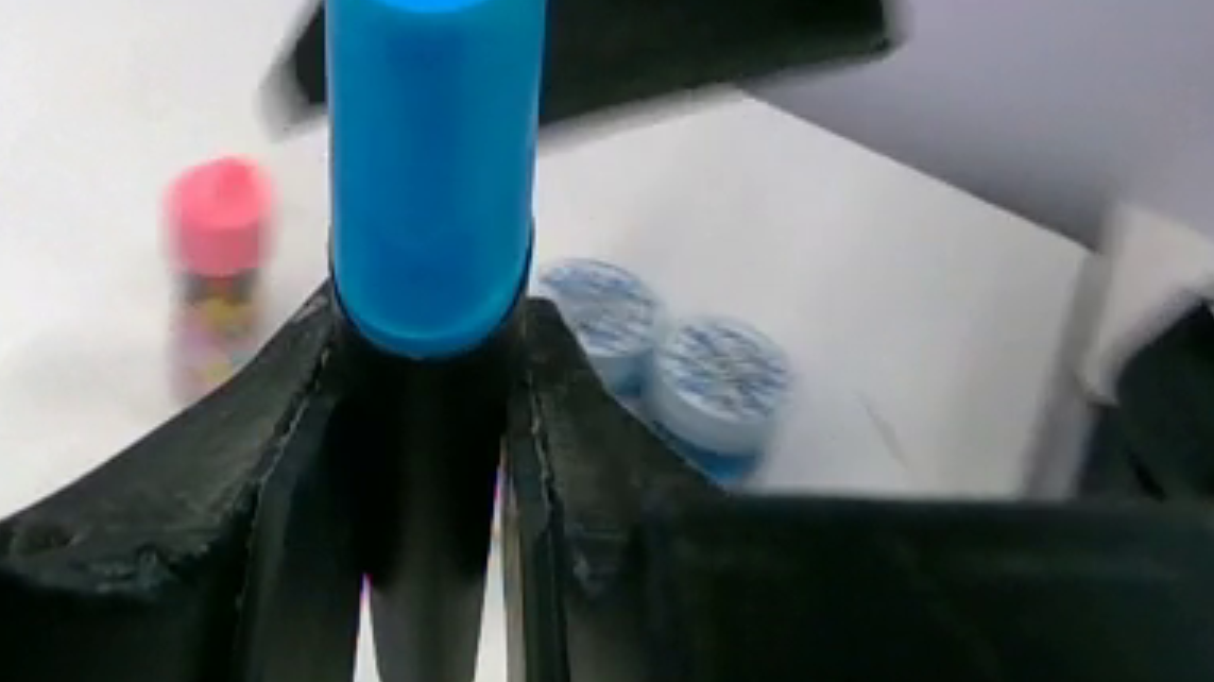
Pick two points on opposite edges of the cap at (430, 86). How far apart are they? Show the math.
Physical span ~ 1.5 cm
Opposite edges: (329, 86), (540, 86)
Span in the image = 540 - 329 = 211 px
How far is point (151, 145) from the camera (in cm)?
71.6
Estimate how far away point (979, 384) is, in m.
0.663
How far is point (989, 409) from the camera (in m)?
0.650
